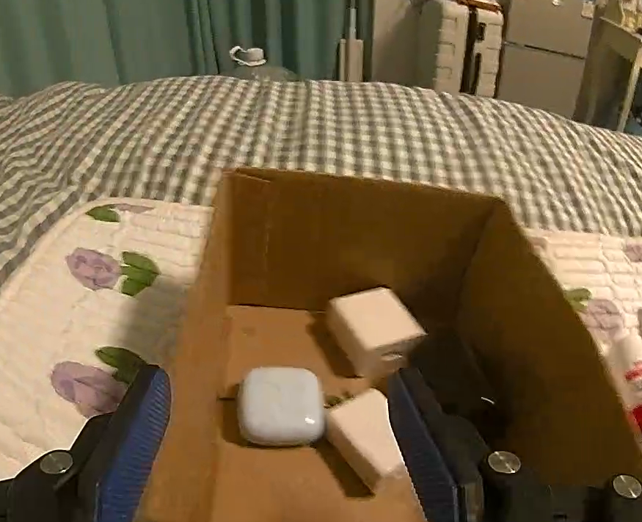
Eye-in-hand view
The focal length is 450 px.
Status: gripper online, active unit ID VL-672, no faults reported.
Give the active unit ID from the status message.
VL-672
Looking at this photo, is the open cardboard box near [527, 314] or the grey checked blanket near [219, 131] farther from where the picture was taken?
The grey checked blanket, I'd say.
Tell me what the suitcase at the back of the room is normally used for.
Carrying belongings when travelling
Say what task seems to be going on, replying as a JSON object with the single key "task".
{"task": "picking up or placing small white items in a cardboard box"}
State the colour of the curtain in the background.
The curtain is a green-teal colour.
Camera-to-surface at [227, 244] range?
Maybe 28.1 centimetres.
